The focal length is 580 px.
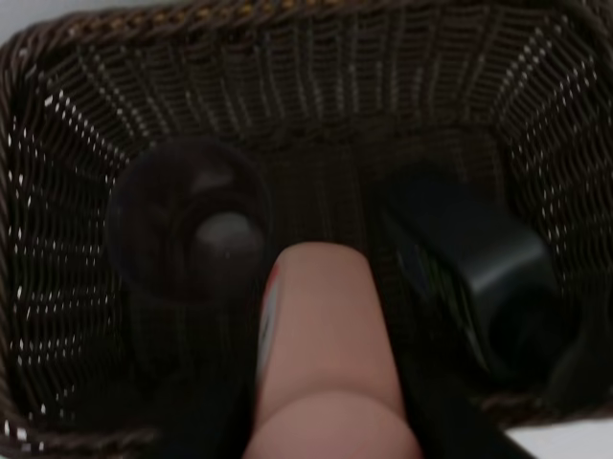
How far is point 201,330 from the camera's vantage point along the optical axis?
0.324 m

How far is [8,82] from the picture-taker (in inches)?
11.22

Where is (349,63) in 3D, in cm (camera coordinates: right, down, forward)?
(2.0, -9.2, 31.6)

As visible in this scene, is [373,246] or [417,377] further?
[373,246]

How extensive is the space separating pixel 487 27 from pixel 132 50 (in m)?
0.181

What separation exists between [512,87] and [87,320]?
26.5 centimetres

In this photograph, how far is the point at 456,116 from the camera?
1.142 feet

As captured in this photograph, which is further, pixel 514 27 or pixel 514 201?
pixel 514 201

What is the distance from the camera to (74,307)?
0.303 meters

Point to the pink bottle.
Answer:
[326,335]

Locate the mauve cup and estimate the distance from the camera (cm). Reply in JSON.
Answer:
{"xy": [187, 225], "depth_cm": 33.3}

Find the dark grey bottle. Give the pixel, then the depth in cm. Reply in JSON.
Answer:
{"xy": [488, 269], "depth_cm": 22.6}

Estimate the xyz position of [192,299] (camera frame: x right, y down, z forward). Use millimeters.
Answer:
(-67, 38, 327)

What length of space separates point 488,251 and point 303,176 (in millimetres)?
142

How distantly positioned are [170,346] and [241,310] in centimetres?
4.4

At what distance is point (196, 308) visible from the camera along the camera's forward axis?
327mm

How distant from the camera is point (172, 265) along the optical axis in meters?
0.328

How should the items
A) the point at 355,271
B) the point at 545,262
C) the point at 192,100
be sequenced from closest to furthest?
the point at 355,271 < the point at 545,262 < the point at 192,100

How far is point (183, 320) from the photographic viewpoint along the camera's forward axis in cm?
32.5

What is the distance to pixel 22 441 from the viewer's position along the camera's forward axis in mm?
223
